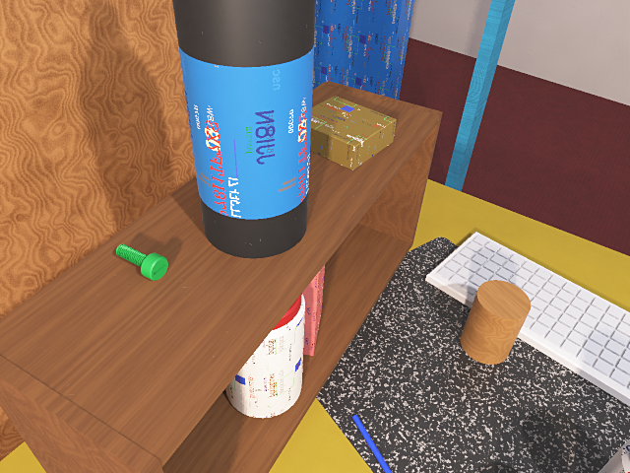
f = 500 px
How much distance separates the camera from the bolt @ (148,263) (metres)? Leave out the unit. 0.364
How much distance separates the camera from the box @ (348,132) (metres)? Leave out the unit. 0.499
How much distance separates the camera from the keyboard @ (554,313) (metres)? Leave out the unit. 0.626
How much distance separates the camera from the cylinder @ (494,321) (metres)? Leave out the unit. 0.541
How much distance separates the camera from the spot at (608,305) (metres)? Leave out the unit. 0.644
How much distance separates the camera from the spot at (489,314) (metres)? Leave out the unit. 0.540
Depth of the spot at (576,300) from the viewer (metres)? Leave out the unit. 0.645
